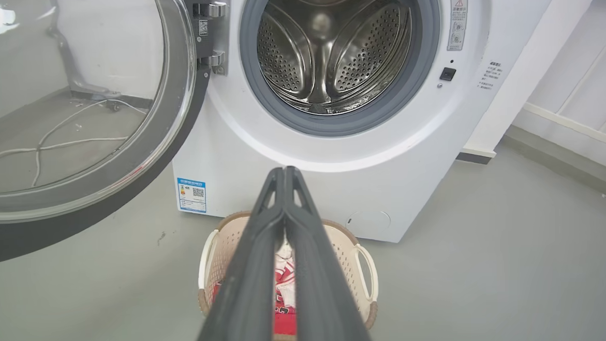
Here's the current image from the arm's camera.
**What distance is the spot at (x=438, y=41) from the camera at? Answer in cm.**
43.3 cm.

**Camera distance of the spot at (x=230, y=42)? Answer in cm.**
43.3 cm.

**So how far away from us is the spot at (x=498, y=203) in this picture? Answer in cm.**
102.7 cm.

**How far away does the spot at (x=493, y=313) sit from the point where this was shot? Answer in cm.**
64.7 cm.

**Depth of the spot at (x=374, y=234) from the viewer? Answer in cm.**
71.4 cm.

**What is the true 3D distance from the spot at (x=374, y=234) to the spot at (x=157, y=96)? Answer in cm.**
61.5 cm.

**What's the camera's distance to the spot at (x=157, y=96)? Answer in cm.**
33.2 cm.

